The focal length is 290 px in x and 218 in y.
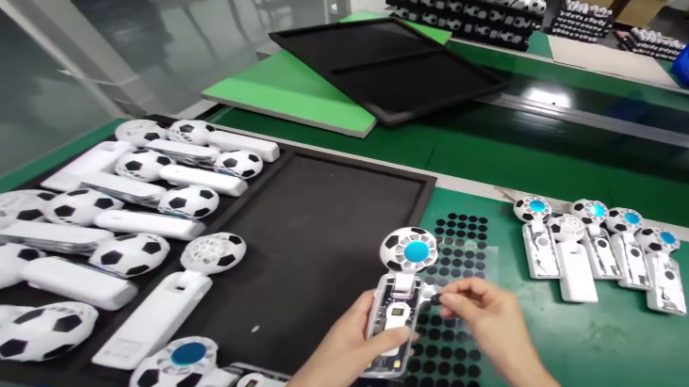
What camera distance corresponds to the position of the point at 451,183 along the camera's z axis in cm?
52.7

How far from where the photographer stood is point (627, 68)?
77.8cm

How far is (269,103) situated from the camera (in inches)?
27.01

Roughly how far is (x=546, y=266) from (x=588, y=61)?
108.8 centimetres

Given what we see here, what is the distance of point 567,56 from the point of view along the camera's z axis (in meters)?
0.831

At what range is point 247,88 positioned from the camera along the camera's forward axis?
720 mm

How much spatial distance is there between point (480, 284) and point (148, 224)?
17.46 inches

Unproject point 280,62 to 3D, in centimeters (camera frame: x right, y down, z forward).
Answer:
(-15.7, -43.7, 77.7)

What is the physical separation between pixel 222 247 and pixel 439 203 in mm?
314

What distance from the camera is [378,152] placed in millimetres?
621

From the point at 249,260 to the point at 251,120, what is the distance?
1.324ft

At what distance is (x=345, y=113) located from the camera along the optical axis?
0.645 meters

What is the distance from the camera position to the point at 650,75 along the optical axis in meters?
0.746

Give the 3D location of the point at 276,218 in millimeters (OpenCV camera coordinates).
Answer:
(-93, 46, 530)

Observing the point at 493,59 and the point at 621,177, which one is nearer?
the point at 621,177

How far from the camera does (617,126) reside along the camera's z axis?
1.970 feet

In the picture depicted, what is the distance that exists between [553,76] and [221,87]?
3.808ft

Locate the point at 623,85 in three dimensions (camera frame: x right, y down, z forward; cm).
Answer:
(100.9, -51.5, 76.3)

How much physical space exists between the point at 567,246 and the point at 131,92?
2.601 feet
